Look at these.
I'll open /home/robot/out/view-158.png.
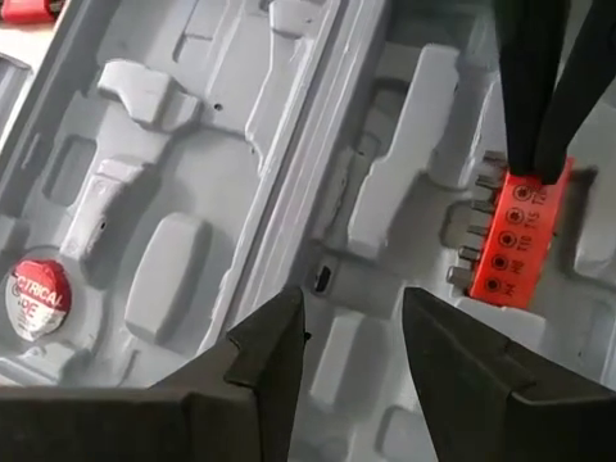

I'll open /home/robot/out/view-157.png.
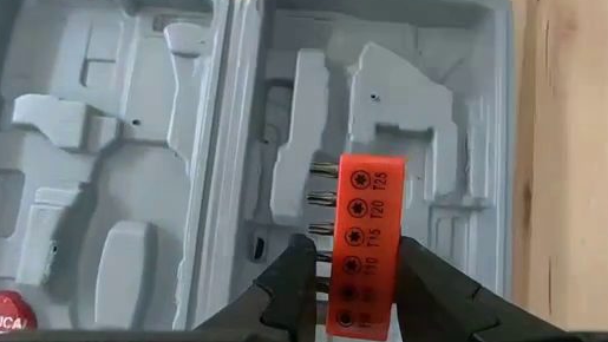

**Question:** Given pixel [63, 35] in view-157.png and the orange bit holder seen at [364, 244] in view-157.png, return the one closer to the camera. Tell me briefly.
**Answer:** the orange bit holder seen at [364, 244] in view-157.png

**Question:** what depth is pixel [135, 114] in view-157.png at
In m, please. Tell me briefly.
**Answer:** Roughly 0.185 metres.

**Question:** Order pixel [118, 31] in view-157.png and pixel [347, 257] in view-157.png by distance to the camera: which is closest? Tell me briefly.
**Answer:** That would be pixel [347, 257] in view-157.png.

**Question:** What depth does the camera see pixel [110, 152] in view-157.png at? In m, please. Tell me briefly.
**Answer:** 0.182 metres.

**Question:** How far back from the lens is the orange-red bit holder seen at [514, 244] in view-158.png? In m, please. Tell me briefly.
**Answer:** Somewhere near 0.123 metres.

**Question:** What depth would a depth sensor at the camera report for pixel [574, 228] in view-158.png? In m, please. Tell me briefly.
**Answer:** I'd say 0.133 metres.

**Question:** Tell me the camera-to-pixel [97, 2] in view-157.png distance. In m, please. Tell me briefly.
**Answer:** Pixel [97, 2] in view-157.png sits about 0.199 metres away.

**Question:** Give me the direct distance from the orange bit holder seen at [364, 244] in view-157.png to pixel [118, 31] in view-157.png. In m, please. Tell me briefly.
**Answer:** My estimate is 0.172 metres.

